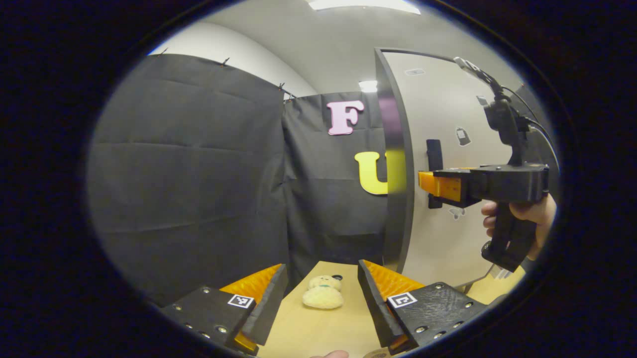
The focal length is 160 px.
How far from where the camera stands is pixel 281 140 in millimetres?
1353

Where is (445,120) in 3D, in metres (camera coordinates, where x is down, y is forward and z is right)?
(-0.159, 0.248, 0.288)

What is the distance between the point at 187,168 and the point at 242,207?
0.49 m

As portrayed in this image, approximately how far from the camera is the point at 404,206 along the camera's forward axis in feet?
1.04

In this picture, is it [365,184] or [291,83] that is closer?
[365,184]

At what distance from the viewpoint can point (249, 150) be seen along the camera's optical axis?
3.525 ft

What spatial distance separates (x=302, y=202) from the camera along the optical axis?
1.18 m

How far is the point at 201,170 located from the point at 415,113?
1056 millimetres

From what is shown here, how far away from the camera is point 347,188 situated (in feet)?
3.54

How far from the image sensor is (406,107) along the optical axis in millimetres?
284

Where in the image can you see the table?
(318, 328)

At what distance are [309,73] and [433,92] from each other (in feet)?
8.29

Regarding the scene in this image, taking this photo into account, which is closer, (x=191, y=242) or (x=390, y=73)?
(x=390, y=73)

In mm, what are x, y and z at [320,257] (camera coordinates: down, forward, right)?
(666, 1106, 17)

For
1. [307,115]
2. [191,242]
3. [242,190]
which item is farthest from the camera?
[307,115]

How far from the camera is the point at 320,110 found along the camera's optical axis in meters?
1.27

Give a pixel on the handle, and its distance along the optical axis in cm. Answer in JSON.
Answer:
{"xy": [434, 152], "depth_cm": 24.3}

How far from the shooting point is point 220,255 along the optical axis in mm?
799

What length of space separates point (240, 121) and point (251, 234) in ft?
3.14
